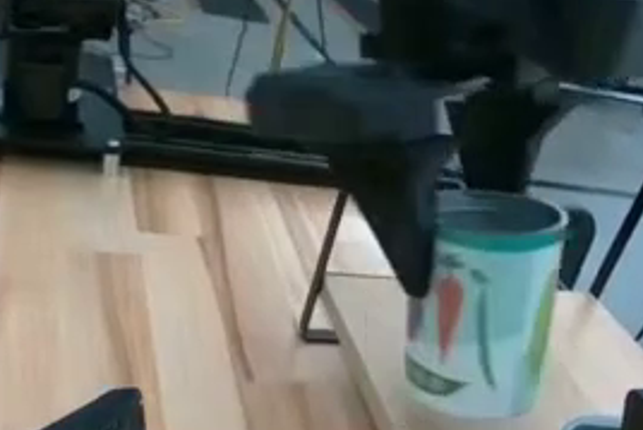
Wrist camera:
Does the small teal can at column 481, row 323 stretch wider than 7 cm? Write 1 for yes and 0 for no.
0
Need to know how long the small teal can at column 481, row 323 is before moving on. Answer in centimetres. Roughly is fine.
End to end, the small teal can at column 481, row 323 spans about 10 cm.
